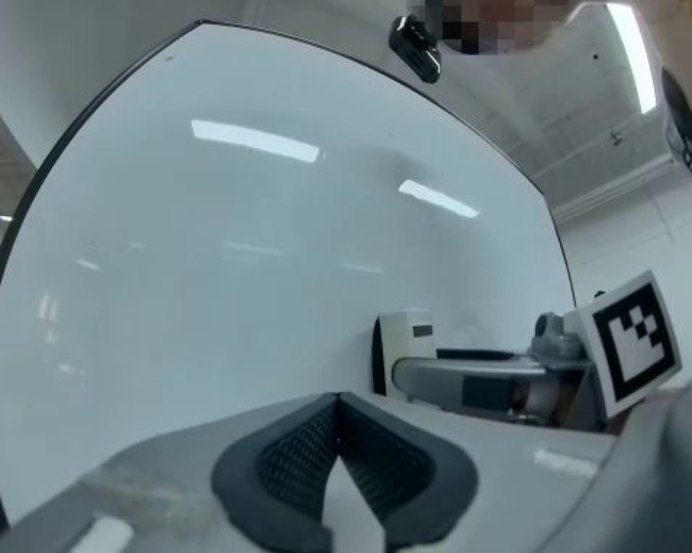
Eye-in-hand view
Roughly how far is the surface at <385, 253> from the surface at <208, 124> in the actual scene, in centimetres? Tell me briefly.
Between the surface at <385, 253> and the surface at <208, 124>, the distance is 26.7 centimetres.
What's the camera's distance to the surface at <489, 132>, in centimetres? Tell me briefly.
The z-distance from the camera to the surface at <489, 132> is 240.5 centimetres.
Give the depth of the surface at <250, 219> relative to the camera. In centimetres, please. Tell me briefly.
The distance from the camera to the surface at <250, 219> is 19.9 centimetres.
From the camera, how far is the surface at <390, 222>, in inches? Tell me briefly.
In camera coordinates, the surface at <390, 222> has a depth of 10.9 inches.
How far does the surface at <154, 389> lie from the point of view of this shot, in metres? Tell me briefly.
Looking through the camera, the surface at <154, 389> is about 0.128 metres away.
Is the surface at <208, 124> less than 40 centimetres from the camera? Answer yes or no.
Yes.
